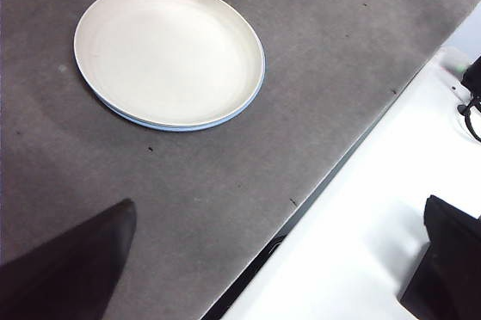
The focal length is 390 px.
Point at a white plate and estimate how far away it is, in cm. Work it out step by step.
Pixel: (167, 53)
Edge pixels: (74, 40), (263, 72)
Size in pixels = √((263 - 74)² + (72 - 40)²) = 192 px
True size ≈ 20.8 cm
Depth = focal length · true size / size in pixels = 390 · 20.8 / 192 = 42.2 cm
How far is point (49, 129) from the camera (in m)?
0.388
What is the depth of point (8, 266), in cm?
8.3
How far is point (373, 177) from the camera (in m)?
0.449
